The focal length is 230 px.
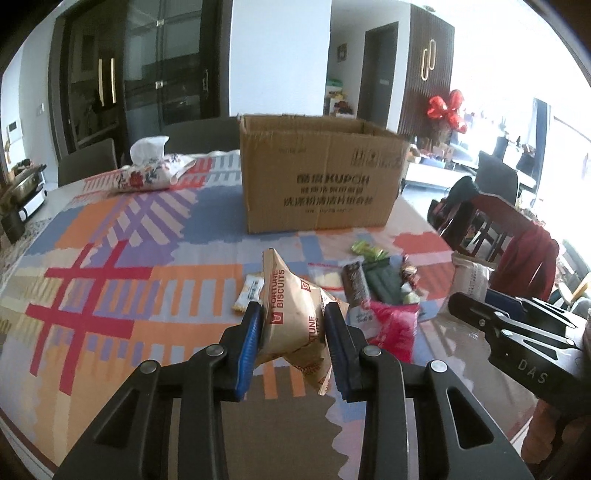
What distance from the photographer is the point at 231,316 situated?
22.0cm

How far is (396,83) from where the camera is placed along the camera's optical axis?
1.840m

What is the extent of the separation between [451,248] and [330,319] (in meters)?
0.597

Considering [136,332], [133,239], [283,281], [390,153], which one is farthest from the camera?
[133,239]

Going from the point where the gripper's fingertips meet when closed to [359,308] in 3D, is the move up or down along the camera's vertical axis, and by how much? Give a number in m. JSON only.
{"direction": "down", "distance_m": 0.023}

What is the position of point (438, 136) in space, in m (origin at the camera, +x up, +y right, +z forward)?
(1.324, 1.678, 1.969)

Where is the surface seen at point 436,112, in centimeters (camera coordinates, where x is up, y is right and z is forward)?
(152.5, 157.5, 177.0)

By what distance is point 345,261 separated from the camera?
0.292m

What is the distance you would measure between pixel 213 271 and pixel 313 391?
7.03 inches

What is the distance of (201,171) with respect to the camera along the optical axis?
1.693 ft

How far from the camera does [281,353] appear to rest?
0.338 ft

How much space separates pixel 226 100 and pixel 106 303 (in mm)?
1341

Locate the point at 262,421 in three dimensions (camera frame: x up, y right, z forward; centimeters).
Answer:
(-13.7, -2.5, 14.4)

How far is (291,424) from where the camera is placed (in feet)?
0.470

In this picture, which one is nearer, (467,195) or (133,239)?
(133,239)

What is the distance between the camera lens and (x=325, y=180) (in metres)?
0.281

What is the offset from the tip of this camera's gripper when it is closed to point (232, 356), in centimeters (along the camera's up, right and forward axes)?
(-0.4, -2.2, -5.5)

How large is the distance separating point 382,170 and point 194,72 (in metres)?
1.471

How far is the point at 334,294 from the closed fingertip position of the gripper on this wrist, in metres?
0.118

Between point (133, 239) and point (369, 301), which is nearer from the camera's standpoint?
point (369, 301)

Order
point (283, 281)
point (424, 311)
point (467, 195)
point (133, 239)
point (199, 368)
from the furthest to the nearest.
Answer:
point (467, 195) → point (133, 239) → point (424, 311) → point (283, 281) → point (199, 368)

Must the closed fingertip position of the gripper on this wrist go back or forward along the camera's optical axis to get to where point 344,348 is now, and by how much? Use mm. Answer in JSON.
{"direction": "back", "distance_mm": 51}

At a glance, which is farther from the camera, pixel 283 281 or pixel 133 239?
pixel 133 239

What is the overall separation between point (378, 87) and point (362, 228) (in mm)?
3191

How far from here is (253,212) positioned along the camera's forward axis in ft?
0.974

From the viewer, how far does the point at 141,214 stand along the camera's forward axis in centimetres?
36.0

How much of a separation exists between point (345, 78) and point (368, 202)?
4.073 m
